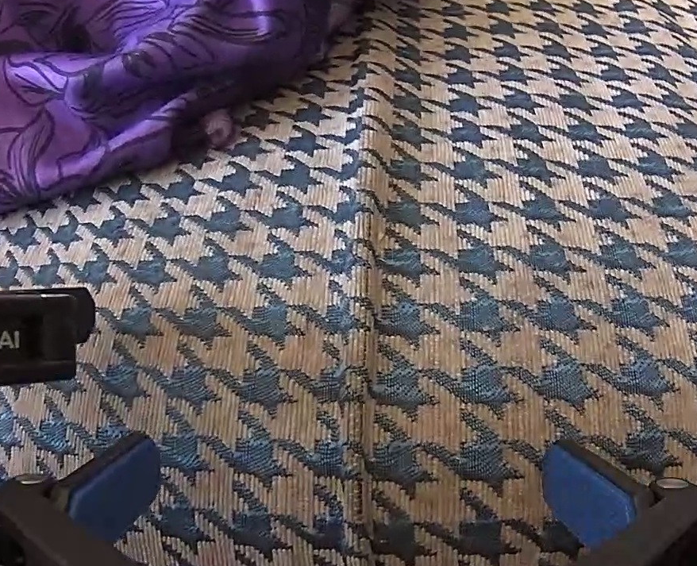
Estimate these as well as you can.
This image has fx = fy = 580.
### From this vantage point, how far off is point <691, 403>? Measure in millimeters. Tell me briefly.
Along the camera's viewing axis, point <691, 403> is 150 mm out.

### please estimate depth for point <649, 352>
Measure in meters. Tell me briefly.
In camera coordinates, point <649, 352> has a depth of 0.161 m.

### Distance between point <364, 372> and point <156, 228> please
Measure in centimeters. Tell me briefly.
The distance separating point <364, 372> and point <156, 228> is roughly 10.8 cm.

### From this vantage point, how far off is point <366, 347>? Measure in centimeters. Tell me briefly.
The distance between the lens and point <366, 347> is 17.3 cm.

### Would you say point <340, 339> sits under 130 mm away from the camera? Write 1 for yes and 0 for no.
0

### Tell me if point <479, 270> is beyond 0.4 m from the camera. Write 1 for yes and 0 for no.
0

